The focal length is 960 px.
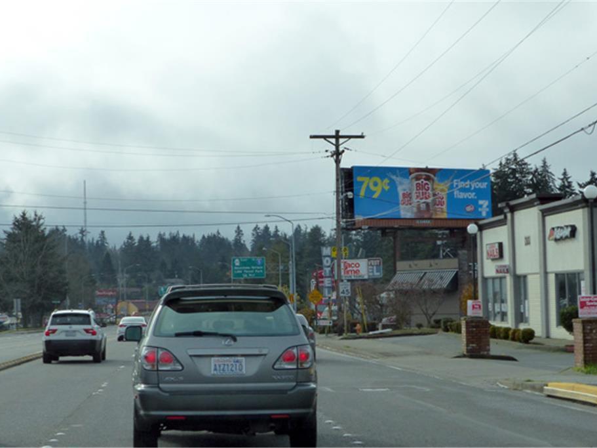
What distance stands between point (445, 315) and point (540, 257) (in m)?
32.1

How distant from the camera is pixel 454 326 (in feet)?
150

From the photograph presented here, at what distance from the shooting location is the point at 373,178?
6969 cm

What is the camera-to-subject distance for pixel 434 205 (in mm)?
72677

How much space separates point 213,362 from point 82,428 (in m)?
4.38

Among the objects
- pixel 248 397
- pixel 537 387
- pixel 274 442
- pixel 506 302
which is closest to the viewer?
pixel 248 397

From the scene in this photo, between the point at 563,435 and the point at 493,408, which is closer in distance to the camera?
the point at 563,435

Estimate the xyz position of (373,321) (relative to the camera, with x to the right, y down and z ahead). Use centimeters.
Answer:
(523, 684, 6700)

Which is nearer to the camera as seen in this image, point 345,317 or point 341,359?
point 341,359

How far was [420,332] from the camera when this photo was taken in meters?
48.3

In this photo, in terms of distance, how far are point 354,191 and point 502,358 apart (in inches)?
1541

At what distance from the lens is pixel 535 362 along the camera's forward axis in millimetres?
28624

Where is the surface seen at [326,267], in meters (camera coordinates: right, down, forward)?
(2.01, 3.09, 68.21)

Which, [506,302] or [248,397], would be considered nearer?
[248,397]

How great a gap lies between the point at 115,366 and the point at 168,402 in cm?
1927

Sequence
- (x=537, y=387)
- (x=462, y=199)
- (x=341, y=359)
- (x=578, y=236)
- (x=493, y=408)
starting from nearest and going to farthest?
(x=493, y=408) → (x=537, y=387) → (x=341, y=359) → (x=578, y=236) → (x=462, y=199)

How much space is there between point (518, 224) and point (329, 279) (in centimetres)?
2142

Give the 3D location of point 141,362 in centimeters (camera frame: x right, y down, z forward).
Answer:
(-161, 141, 973)

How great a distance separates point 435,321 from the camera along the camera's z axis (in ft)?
193

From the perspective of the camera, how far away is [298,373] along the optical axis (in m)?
9.77

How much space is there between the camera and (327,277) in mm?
66651

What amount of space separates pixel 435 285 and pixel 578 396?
5422 cm

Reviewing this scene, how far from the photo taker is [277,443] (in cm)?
1188
